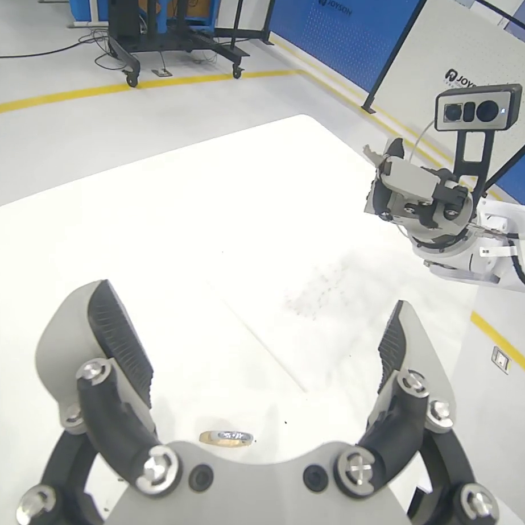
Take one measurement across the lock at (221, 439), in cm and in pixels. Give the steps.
Real size ~ 5.5 cm
Opposite edges: (199, 439), (253, 439)
Size in pixels = 253 - 199 = 54 px
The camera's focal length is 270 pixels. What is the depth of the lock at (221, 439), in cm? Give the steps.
Distance from the camera = focal length * real size / size in pixels = 270 * 5.5 / 54 = 27.5 cm
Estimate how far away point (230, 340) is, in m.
0.330
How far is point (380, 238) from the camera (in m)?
0.531
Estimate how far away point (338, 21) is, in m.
2.416
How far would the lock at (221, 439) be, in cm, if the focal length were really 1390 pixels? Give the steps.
Distance from the camera = focal length * real size / size in pixels = 1390 * 5.5 / 54 = 141.6 cm
